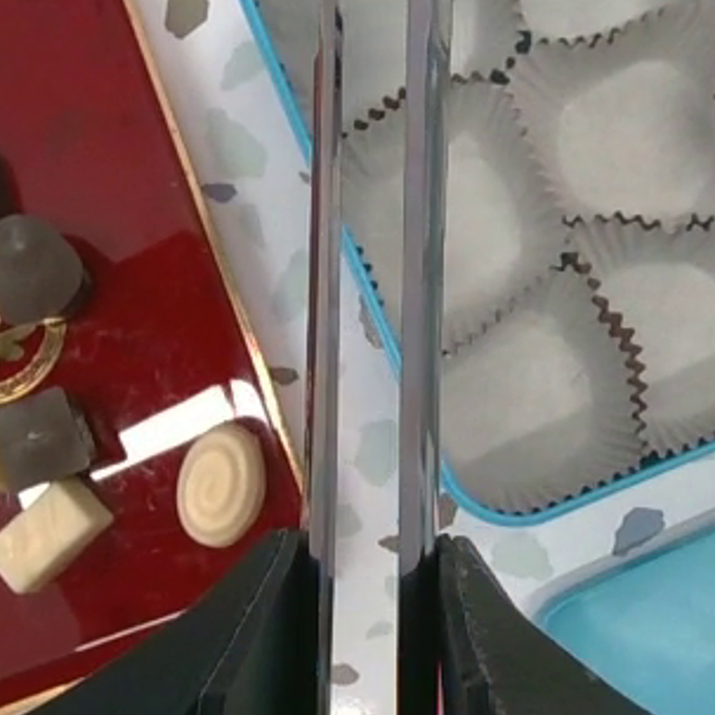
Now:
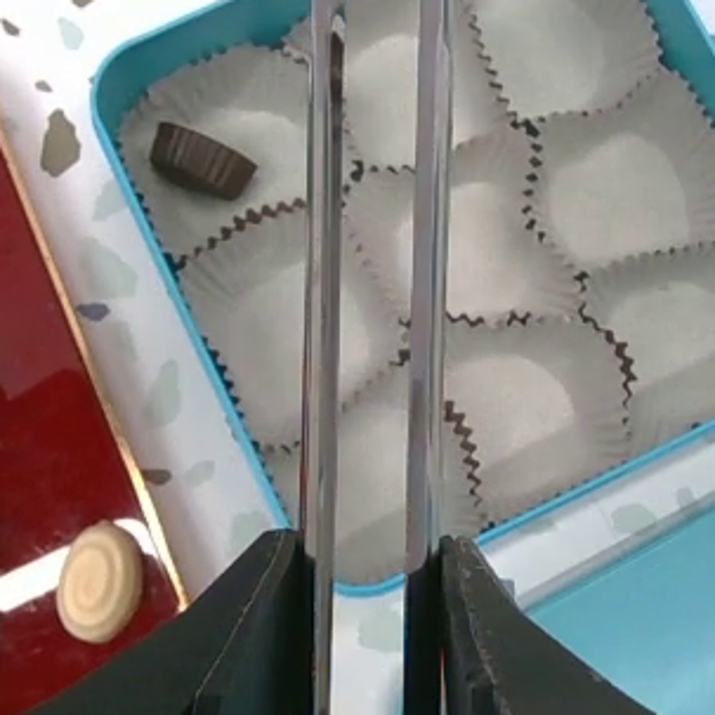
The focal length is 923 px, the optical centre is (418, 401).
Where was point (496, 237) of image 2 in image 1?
[674, 126]
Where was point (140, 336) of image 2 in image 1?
[269, 221]
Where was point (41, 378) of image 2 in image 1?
[163, 261]
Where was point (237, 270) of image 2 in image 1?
[381, 153]
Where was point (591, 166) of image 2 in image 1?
out of view
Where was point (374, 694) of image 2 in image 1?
hidden
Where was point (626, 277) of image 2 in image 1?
out of view
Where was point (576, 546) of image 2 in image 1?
out of view
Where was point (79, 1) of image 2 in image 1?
out of view
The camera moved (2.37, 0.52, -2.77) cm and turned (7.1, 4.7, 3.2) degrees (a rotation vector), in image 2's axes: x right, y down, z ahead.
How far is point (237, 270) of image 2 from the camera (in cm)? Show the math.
Same point in image 1: (381, 153)
Lens distortion: small
Without the rotation = (381, 153) rotated by (-7.1, -4.7, -3.2) degrees = (296, 275)
Parallax in x = 296 - 237 = 59 px
Pixels from centre = 296 - 418 = -122 px
Depth = (focal length * move right - pixels from centre * move ahead) / parallax = (923 * 2.37 - (-122) * (-2.77)) / 59 = (2187.51 - 337.94) / 59 = 1849.57 / 59 = 31.3 cm
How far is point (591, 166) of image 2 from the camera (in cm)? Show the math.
Same point in image 1: out of view, so can't triangulate
Estimated depth ≈ 32.9 cm
